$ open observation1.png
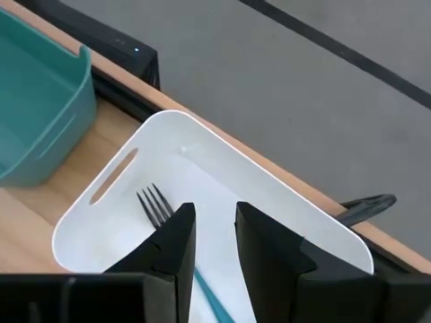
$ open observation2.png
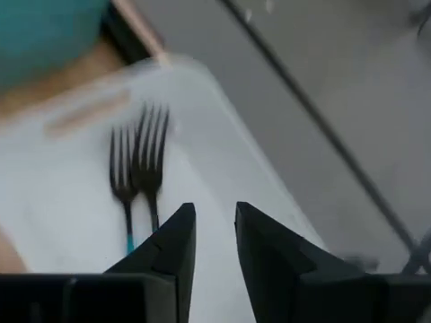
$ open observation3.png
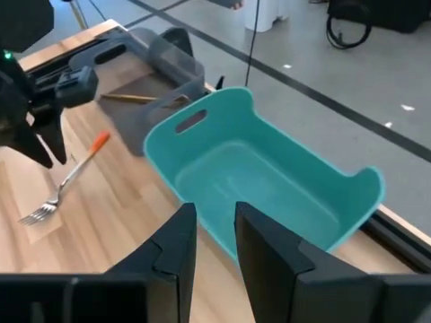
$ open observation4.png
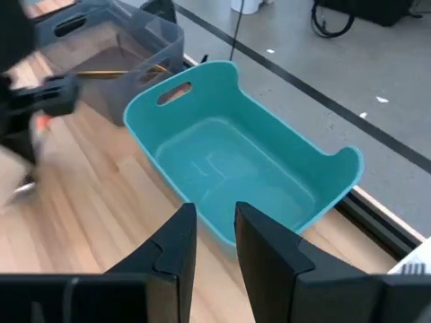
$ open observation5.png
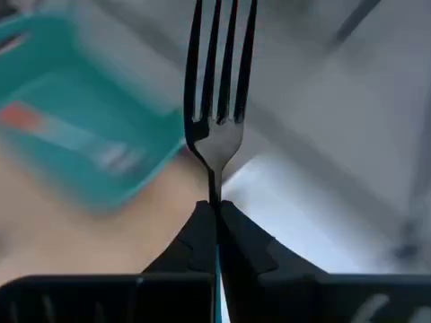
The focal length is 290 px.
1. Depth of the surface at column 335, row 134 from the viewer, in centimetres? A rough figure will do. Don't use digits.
One hundred forty-nine centimetres
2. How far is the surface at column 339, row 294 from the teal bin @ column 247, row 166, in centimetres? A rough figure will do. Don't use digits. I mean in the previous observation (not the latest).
Twenty-nine centimetres
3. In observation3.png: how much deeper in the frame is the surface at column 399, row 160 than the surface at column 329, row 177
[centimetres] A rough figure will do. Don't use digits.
One hundred nine centimetres
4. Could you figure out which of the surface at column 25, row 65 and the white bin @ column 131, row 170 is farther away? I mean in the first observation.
The surface at column 25, row 65
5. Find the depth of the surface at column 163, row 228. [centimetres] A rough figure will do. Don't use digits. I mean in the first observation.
Eight centimetres
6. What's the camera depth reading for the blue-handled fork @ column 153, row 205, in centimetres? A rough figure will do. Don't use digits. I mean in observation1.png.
Twenty-seven centimetres
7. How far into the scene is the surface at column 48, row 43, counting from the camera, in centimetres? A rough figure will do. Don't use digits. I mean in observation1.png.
Twenty-six centimetres
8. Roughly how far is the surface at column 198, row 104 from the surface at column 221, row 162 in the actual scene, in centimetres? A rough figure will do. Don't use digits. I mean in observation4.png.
Eight centimetres
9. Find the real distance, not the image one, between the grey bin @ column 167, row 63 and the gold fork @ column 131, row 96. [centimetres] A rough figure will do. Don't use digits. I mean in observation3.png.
Eight centimetres
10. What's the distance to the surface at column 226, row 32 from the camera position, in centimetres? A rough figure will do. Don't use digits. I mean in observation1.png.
One hundred thirty-seven centimetres
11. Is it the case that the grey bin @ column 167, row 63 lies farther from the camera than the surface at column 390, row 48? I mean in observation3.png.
Nope
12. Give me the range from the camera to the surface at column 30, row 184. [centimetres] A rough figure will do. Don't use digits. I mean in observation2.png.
Eighteen centimetres
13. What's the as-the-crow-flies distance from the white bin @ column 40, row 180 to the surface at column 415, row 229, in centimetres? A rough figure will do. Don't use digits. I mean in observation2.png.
One hundred seventy-nine centimetres
